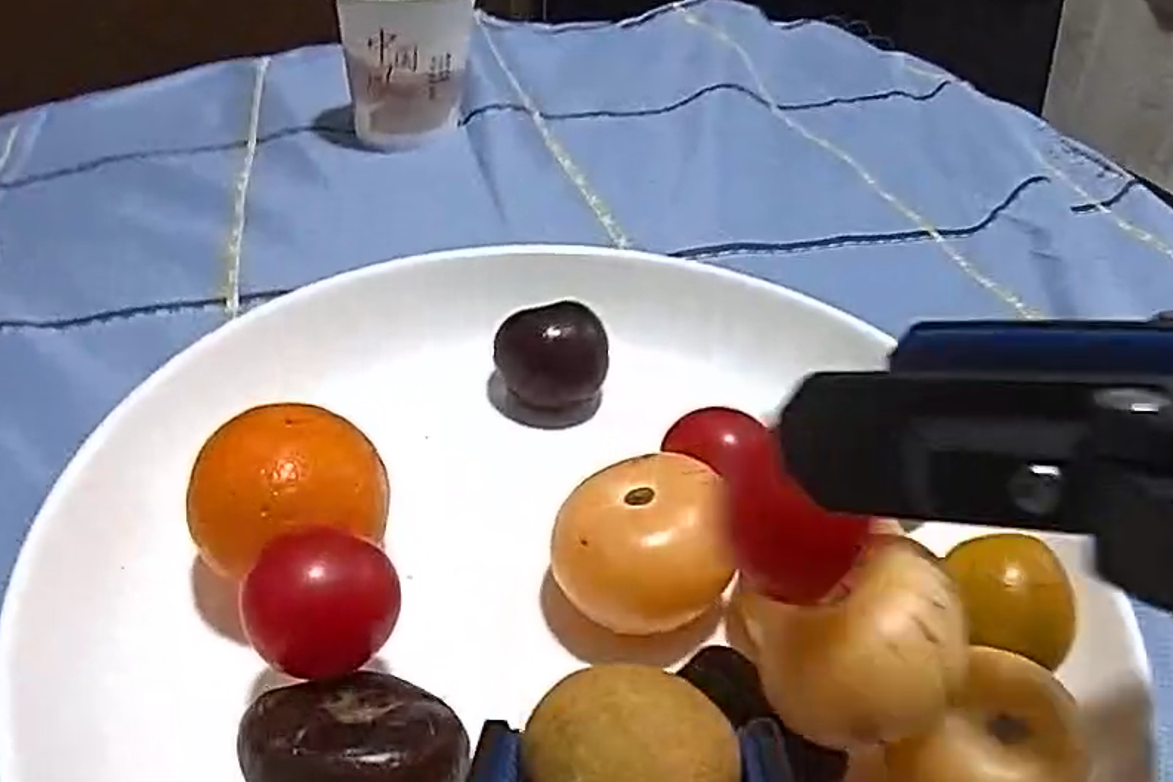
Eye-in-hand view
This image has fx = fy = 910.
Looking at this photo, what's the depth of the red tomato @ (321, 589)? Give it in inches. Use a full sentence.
The estimated depth of the red tomato @ (321, 589) from the camera is 6.3 in.
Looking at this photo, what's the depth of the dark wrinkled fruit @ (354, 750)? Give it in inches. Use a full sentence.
The estimated depth of the dark wrinkled fruit @ (354, 750) from the camera is 5.8 in.
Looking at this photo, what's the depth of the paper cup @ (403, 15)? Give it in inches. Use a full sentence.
The estimated depth of the paper cup @ (403, 15) from the camera is 14.2 in.
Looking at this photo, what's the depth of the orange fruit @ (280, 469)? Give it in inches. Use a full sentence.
The estimated depth of the orange fruit @ (280, 469) from the camera is 7.1 in.
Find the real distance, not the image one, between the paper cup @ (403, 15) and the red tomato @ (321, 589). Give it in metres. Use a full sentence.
The actual distance between the paper cup @ (403, 15) and the red tomato @ (321, 589) is close to 0.319 m.
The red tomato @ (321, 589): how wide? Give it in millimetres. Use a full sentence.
From the image, the width of the red tomato @ (321, 589) is estimated at 29 mm.
